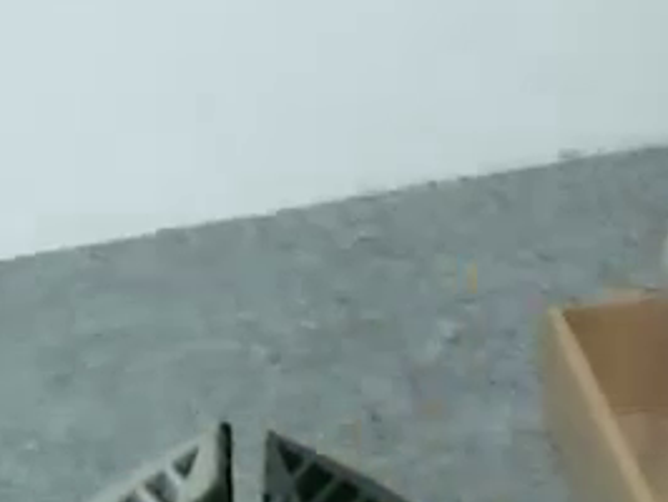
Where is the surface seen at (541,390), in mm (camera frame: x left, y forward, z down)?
(-75, 411, 51)

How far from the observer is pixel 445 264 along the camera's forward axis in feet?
1.595

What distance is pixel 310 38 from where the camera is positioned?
0.493 meters

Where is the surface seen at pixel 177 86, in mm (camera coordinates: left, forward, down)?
(68, 493, -71)

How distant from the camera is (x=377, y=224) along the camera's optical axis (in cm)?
51.6

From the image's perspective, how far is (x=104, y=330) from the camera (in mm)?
471

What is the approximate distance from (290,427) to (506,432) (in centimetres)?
7.8

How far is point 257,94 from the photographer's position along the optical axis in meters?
0.503

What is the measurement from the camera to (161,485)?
0.375ft

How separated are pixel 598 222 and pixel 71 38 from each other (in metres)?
0.241

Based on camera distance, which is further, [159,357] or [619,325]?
[159,357]

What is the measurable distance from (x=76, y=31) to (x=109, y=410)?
159 millimetres

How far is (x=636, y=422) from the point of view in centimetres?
39.6

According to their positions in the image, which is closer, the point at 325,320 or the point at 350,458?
the point at 350,458

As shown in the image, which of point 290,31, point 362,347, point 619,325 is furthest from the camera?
point 290,31

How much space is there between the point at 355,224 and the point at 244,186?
5.5 centimetres

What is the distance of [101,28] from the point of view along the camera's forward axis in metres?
0.473

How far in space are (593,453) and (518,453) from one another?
56mm

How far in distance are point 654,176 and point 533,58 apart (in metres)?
0.081

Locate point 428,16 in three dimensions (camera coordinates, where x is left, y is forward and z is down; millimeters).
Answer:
(-41, 498, -103)

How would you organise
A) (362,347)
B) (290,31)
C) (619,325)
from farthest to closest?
1. (290,31)
2. (362,347)
3. (619,325)

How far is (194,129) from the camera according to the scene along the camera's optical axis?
50.6 cm
